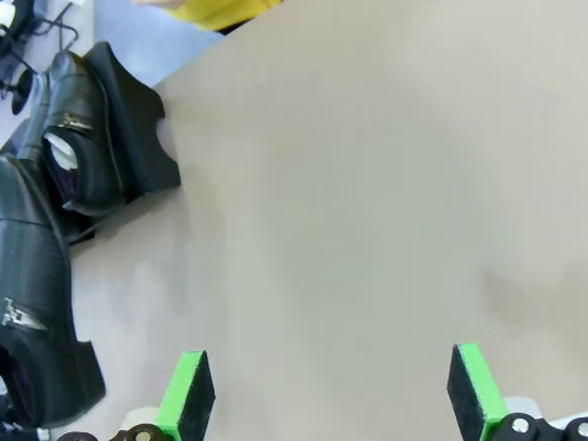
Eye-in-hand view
Operator: How far away does pixel 77,224 sit from the point where this was shot, in cm? Round it.
Robot: The estimated depth of pixel 77,224 from the camera is 62 cm.
Operator: How far away does pixel 187,324 sit from the point where this was shot, in cm? Round it.
Robot: In this image, the depth of pixel 187,324 is roughly 61 cm.
Operator: Which of pixel 335,127 and pixel 473,286 is at the greater distance from the camera?
Robot: Depth comparison of pixel 335,127 and pixel 473,286: the farther is pixel 335,127.
Operator: What's the distance between pixel 77,224 and pixel 245,57, in cm? Round it.
Robot: The estimated distance from pixel 245,57 to pixel 77,224 is 35 cm.
Operator: Identify the one closer to the camera: pixel 570,254 or pixel 245,57.
Robot: From the camera's viewpoint, the closer of pixel 570,254 and pixel 245,57 is pixel 570,254.
